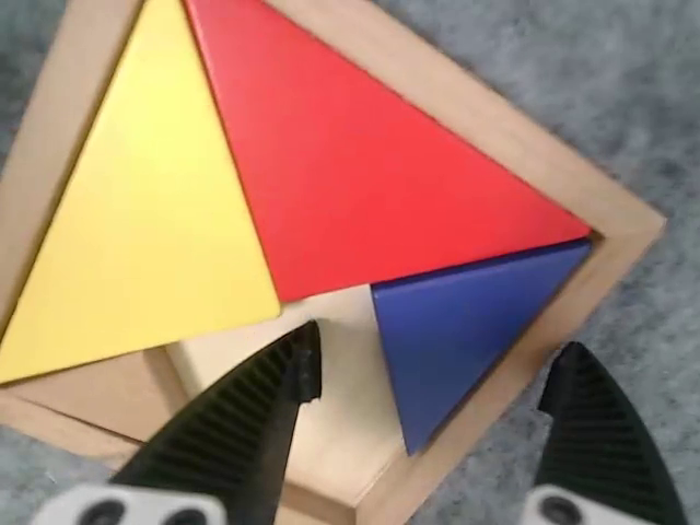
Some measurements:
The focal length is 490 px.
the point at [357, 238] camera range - 10.8 centimeters
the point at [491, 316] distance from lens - 11.6 centimeters
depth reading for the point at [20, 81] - 9.8 centimeters
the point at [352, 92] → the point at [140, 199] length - 4.8 centimeters
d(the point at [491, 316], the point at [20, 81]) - 11.2 centimeters
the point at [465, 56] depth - 10.1 centimeters
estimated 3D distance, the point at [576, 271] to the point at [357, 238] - 5.1 centimeters
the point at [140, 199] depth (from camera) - 10.2 centimeters
